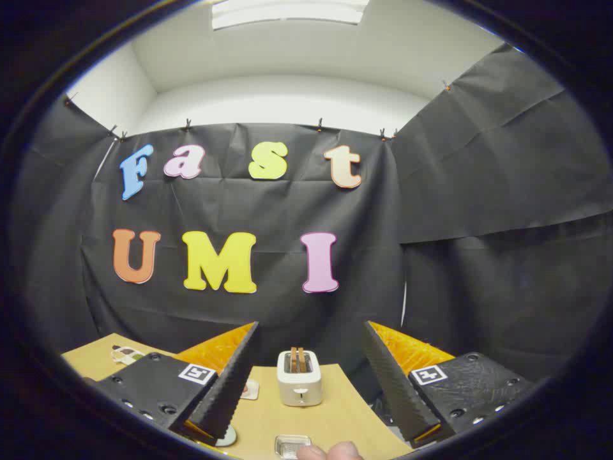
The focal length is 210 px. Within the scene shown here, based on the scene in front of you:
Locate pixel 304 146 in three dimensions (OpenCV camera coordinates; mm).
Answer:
(-13, -522, 1041)

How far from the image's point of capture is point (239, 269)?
85.9cm

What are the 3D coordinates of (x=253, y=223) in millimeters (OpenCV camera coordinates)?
(-242, -32, 915)

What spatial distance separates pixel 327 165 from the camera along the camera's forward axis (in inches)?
39.97

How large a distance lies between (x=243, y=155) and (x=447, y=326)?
1.271 metres

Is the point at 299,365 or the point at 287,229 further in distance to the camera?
the point at 287,229

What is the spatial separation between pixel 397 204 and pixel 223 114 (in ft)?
4.065

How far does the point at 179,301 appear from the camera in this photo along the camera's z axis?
0.772m

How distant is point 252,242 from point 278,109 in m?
0.978

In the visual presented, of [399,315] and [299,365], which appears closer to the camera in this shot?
[299,365]

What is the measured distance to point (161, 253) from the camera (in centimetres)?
81.4

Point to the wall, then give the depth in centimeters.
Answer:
[476, 255], 46.2 centimeters

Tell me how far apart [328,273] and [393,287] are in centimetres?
31.0

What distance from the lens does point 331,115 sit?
111.9cm

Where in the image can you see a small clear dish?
[292,445]

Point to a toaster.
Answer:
[299,378]

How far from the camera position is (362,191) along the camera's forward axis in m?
0.959

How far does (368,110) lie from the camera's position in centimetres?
116.6

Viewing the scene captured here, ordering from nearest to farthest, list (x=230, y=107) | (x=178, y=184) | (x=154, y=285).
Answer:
1. (x=154, y=285)
2. (x=178, y=184)
3. (x=230, y=107)

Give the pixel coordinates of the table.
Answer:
[310, 418]

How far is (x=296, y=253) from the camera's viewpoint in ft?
2.947
